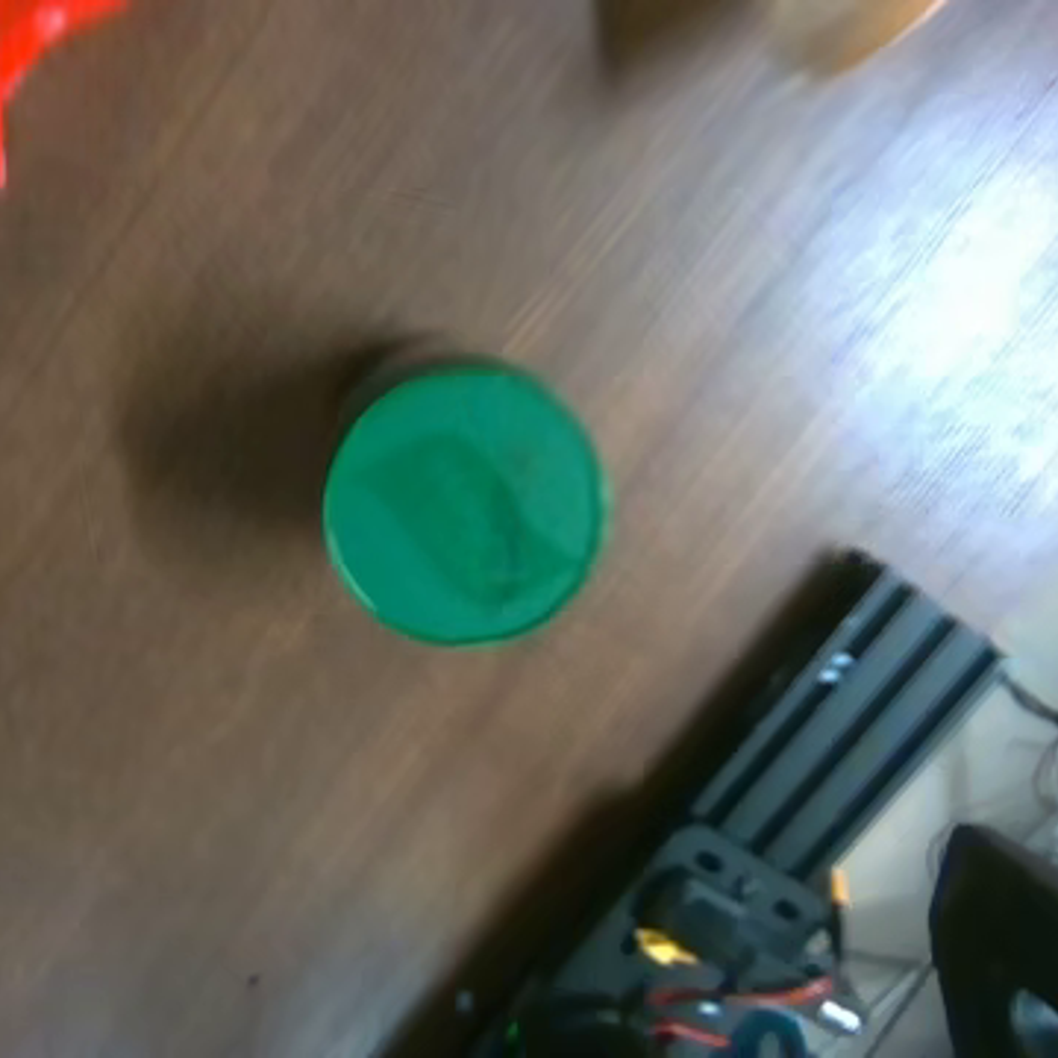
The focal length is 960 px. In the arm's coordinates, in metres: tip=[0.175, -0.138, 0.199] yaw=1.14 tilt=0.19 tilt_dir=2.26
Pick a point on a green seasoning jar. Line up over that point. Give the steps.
Green seasoning jar: at (465, 483)
Where the gripper would land: (403, 538)
Offset right in the image: about 0.014 m
Offset up in the image: about 0.012 m
Image right, in the arm's axes = (cos(yaw), sin(yaw)) = (cos(1.14), sin(1.14)) = (0.418, 0.909)
Image up, in the arm's axes = (-sin(yaw), cos(yaw)) = (-0.909, 0.418)
Move = offset right * image right + offset up * image up = 0.014 * (0.418, 0.909) + 0.012 * (-0.909, 0.418) = (-0.005, 0.018) m
Target = tip + move = (0.175, -0.138) + (-0.005, 0.018) = (0.170, -0.120) m
Distance to move = sqrt((-0.005)^2 + 0.018^2) = 0.019 m
Lined up before moving (within 0.02 m)? 0.019 < 0.02, so yes
